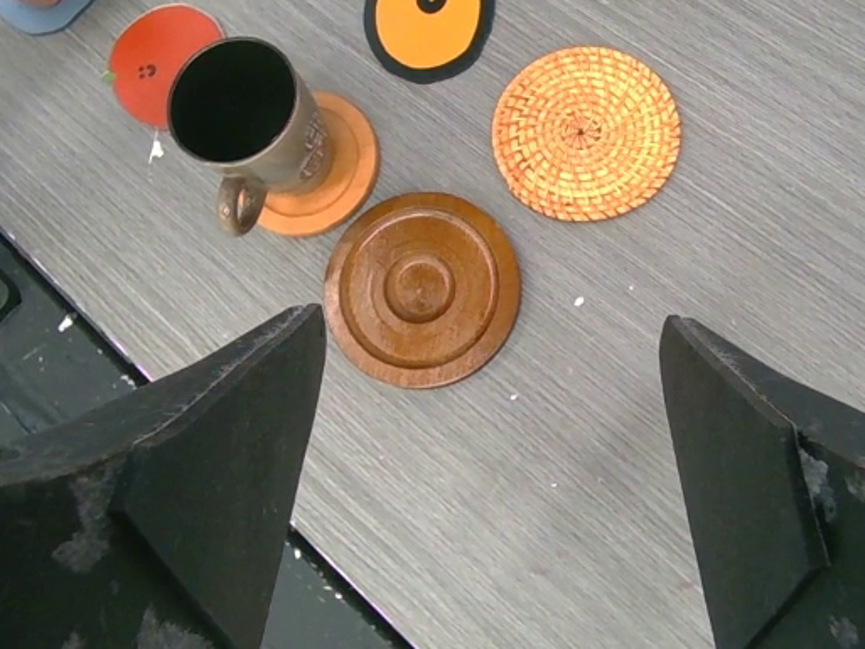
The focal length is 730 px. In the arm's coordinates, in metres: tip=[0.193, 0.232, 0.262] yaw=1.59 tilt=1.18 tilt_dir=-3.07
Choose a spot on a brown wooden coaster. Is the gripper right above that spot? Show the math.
Brown wooden coaster: pixel (424, 268)
Where the gripper would land: (554, 413)
Error right in the image ≈ -0.071 m
Error up in the image ≈ 0.077 m
Image right, in the arm's axes = (cos(yaw), sin(yaw)) = (cos(1.59), sin(1.59)) = (-0.019, 1.000)
Image up, in the arm's axes = (-sin(yaw), cos(yaw)) = (-1.000, -0.019)
Move = error right × image right + error up × image up = -0.071 × (-0.019, 1.000) + 0.077 × (-1.000, -0.019) = (-0.076, -0.072) m
Goal = tip + move = (0.193, 0.232) + (-0.076, -0.072) = (0.117, 0.160) m
Distance to move = √((-0.076)² + (-0.072)²) = 0.105 m
Lined up (within 0.02 m)? 0.105 ≥ 0.02, so no
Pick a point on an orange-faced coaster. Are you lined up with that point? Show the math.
Orange-faced coaster: pixel (429, 17)
Where the gripper would land: (554, 413)
Error right in the image ≈ -0.073 m
Error up in the image ≈ 0.237 m
Image right, in the arm's axes = (cos(yaw), sin(yaw)) = (cos(1.59), sin(1.59)) = (-0.019, 1.000)
Image up, in the arm's axes = (-sin(yaw), cos(yaw)) = (-1.000, -0.019)
Move = error right × image right + error up × image up = -0.073 × (-0.019, 1.000) + 0.237 × (-1.000, -0.019) = (-0.236, -0.078) m
Goal = tip + move = (0.193, 0.232) + (-0.236, -0.078) = (-0.043, 0.154) m
Distance to move = √((-0.236)² + (-0.078)²) = 0.249 m
Lined up (within 0.02 m)? 0.249 ≥ 0.02, so no
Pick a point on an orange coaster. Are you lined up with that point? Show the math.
Orange coaster: pixel (299, 214)
Where the gripper would land: (554, 413)
Error right in the image ≈ -0.146 m
Error up in the image ≈ 0.112 m
Image right, in the arm's axes = (cos(yaw), sin(yaw)) = (cos(1.59), sin(1.59)) = (-0.019, 1.000)
Image up, in the arm's axes = (-sin(yaw), cos(yaw)) = (-1.000, -0.019)
Move = error right × image right + error up × image up = -0.146 × (-0.019, 1.000) + 0.112 × (-1.000, -0.019) = (-0.109, -0.148) m
Goal = tip + move = (0.193, 0.232) + (-0.109, -0.148) = (0.084, 0.084) m
Distance to move = √((-0.109)² + (-0.148)²) = 0.184 m
Lined up (within 0.02 m)? 0.184 ≥ 0.02, so no
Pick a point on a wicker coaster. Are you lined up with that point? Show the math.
Wicker coaster: pixel (587, 113)
Where the gripper would land: (554, 413)
Error right in the image ≈ 0.022 m
Error up in the image ≈ 0.167 m
Image right, in the arm's axes = (cos(yaw), sin(yaw)) = (cos(1.59), sin(1.59)) = (-0.019, 1.000)
Image up, in the arm's axes = (-sin(yaw), cos(yaw)) = (-1.000, -0.019)
Move = error right × image right + error up × image up = 0.022 × (-0.019, 1.000) + 0.167 × (-1.000, -0.019) = (-0.167, 0.019) m
Goal = tip + move = (0.193, 0.232) + (-0.167, 0.019) = (0.026, 0.251) m
Distance to move = √((-0.167)² + 0.019²) = 0.168 m
Lined up (within 0.02 m)? 0.168 ≥ 0.02, so no
